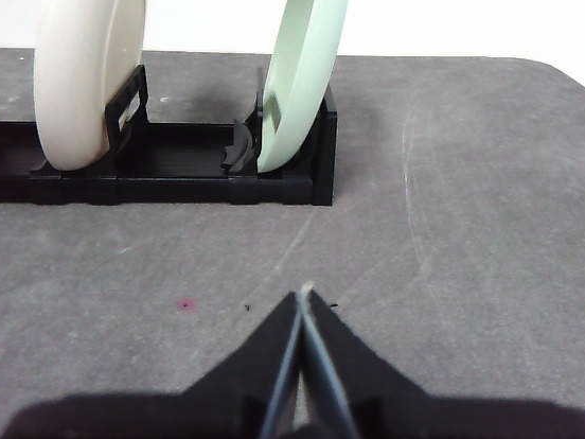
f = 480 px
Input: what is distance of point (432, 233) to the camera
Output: It's about 35.5 cm away.
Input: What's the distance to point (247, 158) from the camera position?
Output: 39.5 cm from the camera.
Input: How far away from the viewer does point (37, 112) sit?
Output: Its depth is about 30.7 cm.
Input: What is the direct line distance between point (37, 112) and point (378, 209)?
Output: That's roughly 25.0 cm.
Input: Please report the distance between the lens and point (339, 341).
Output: Roughly 9.8 cm.
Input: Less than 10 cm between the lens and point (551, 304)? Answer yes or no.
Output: No.
